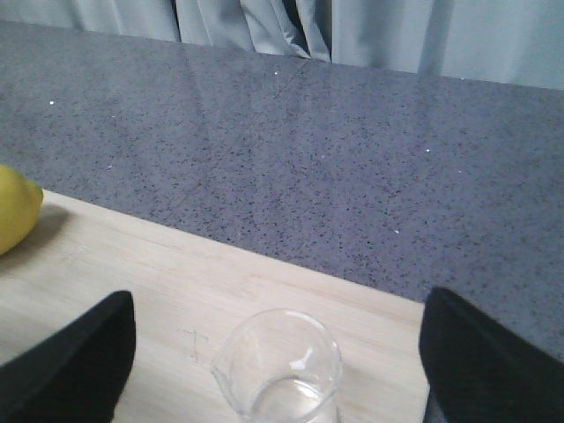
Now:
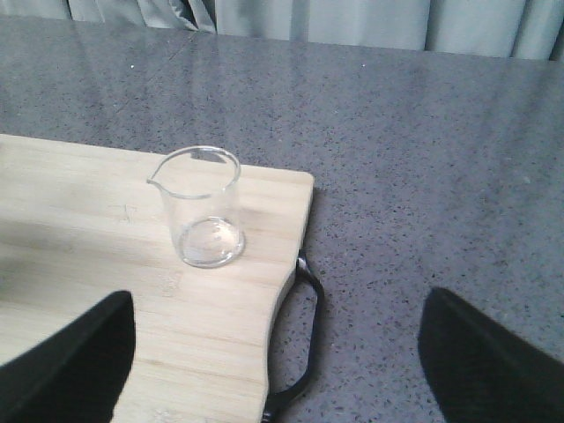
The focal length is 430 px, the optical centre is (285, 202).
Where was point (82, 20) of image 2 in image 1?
[190, 43]
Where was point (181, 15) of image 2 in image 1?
[293, 41]
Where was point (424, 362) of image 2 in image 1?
on the gripper
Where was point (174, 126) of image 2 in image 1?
[269, 197]
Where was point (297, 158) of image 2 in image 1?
[418, 265]
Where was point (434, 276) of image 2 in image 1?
out of view
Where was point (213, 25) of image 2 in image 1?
[328, 52]
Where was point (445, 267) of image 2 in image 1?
out of view
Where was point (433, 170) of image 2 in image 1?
out of view
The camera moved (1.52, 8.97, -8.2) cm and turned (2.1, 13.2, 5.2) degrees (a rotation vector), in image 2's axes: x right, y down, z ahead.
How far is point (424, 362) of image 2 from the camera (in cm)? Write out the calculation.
Match in image 1: it moves with the camera, so can't triangulate
Depth: about 11.6 cm
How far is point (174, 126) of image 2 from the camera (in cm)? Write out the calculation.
Match in image 1: (269, 197)
Lens distortion: small
Without the rotation = (269, 197) rotated by (-2.1, -13.2, -5.2) degrees = (168, 219)
Shift in y = 219 - 126 = 93 px
Pixels from centre = 219 - 202 = 17 px
Depth = (focal length * move down - pixels from centre * move ahead) / shift = (430 * 8.97 - 17 * (-8.2)) / 93 = (3857.1 - (-139.4)) / 93 = 3996.5 / 93 = 43.0 cm
